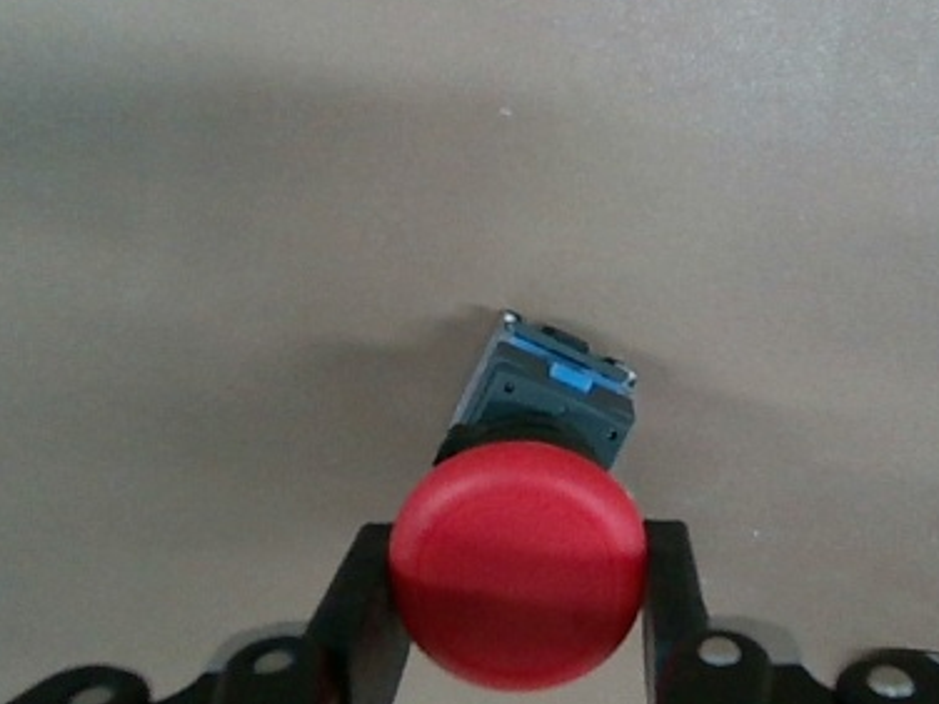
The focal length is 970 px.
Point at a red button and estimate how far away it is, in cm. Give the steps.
Location: (518, 552)
Opposite edges: (390, 565), (645, 565)
Apparent span = 645 - 390 = 255 px
True span ≈ 3.7 cm
Distance from the camera = focal length · true span / apparent span = 970 · 3.7 / 255 = 14.1 cm
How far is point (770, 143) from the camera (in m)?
0.207
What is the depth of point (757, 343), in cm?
21.4
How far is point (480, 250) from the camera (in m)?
0.207
